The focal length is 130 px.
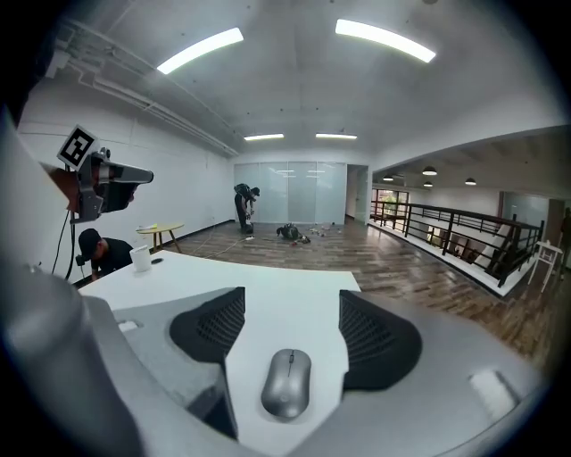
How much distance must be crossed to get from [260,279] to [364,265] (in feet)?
6.131

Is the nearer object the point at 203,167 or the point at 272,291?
the point at 272,291

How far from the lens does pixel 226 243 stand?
8.652 ft

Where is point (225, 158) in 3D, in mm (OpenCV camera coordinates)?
(-2150, -2361, 3999)

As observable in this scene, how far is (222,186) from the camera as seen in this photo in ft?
13.315

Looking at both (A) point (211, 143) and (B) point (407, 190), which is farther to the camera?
(B) point (407, 190)

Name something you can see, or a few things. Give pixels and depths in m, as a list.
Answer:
- white tabletop (268,284): 0.346 m

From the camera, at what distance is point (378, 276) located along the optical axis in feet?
4.861

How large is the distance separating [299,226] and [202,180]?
3133 millimetres

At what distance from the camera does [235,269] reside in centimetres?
41.0

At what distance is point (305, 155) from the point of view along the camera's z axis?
4137 mm

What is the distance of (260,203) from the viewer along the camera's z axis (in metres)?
4.657

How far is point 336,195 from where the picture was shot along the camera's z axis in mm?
4336

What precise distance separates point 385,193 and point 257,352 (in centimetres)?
635.5

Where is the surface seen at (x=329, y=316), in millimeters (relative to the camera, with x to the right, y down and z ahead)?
(83, 182, 244)

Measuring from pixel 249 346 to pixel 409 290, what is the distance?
1.767m

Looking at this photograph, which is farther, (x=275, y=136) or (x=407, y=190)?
(x=407, y=190)

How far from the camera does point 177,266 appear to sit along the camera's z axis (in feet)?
1.279
